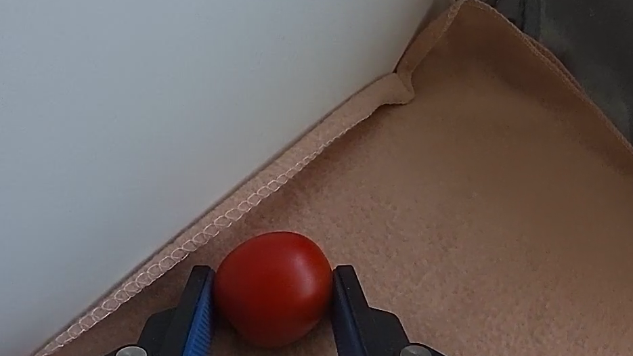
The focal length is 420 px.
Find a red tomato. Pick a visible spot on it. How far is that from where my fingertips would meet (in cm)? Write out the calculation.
Where the fingertips would meet: at (273, 278), depth ~ 13.1 cm
Red tomato: at (272, 287), depth ~ 10.0 cm
Forward = object depth - fingertip depth = 10.0 - 13.1 = -3.1 cm
Right of the fingertips ~ 0.0 cm
Down from the fingertips ~ -0.6 cm
Straight-line distance = sqrt(forward**2 + right**2 + down**2) = sqrt((-3.1)**2 + 0.0**2 + (-0.6)**2) = 3.2 cm
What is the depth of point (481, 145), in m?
0.182
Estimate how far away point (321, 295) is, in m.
0.104
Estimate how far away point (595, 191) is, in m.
0.175
